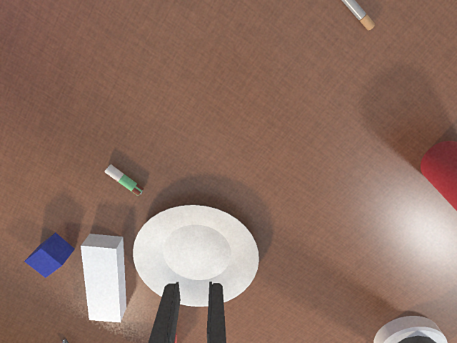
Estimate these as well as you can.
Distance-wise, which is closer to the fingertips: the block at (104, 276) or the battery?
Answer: I'd say the battery.
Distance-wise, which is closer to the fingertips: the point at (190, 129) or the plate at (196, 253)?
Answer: I'd say the point at (190, 129).
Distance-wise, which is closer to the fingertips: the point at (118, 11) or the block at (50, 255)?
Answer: I'd say the point at (118, 11).
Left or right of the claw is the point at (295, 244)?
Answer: It's right for the point at (295, 244).
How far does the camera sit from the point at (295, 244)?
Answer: 366 millimeters from the camera.
